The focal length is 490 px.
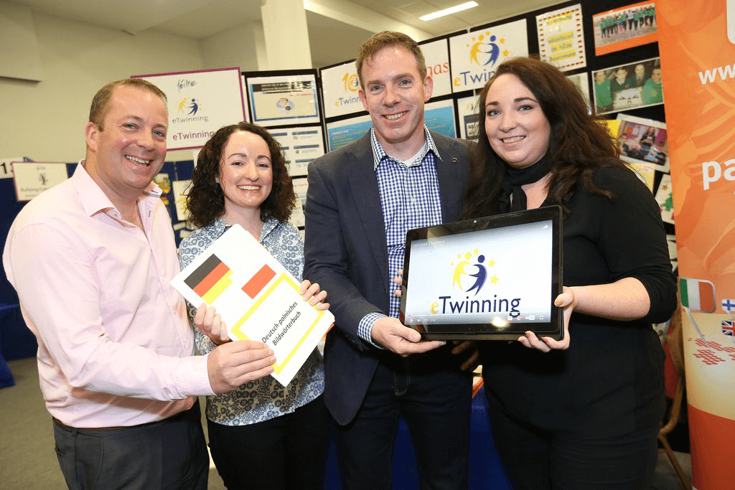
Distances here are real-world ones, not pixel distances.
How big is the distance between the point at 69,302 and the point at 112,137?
0.56m

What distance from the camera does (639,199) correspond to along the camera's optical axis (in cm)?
135

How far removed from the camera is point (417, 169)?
1.88 meters

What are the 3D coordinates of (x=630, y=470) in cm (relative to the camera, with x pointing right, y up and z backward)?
(72, -62, -134)

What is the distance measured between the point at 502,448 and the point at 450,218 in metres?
0.80

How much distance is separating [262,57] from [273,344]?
881cm

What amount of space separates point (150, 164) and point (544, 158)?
1326 mm

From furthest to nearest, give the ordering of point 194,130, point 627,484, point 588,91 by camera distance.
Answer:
1. point 194,130
2. point 588,91
3. point 627,484

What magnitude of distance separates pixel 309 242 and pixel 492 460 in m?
1.25

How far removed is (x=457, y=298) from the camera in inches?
54.7

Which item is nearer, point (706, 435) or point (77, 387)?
point (77, 387)

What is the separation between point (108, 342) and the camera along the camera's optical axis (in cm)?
143

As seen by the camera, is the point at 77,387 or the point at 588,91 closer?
the point at 77,387

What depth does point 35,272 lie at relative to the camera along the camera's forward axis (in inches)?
55.1

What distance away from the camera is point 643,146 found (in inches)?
120

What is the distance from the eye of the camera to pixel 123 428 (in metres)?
1.57

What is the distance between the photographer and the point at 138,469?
1561 mm

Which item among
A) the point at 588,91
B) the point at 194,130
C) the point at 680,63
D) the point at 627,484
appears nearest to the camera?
the point at 627,484

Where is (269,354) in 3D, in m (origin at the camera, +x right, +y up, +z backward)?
(-0.29, -0.33, -1.47)

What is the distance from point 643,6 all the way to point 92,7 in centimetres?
806

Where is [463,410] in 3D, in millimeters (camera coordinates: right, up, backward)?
(356, -614, -1814)

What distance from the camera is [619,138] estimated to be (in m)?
3.08

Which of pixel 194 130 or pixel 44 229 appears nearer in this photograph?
pixel 44 229
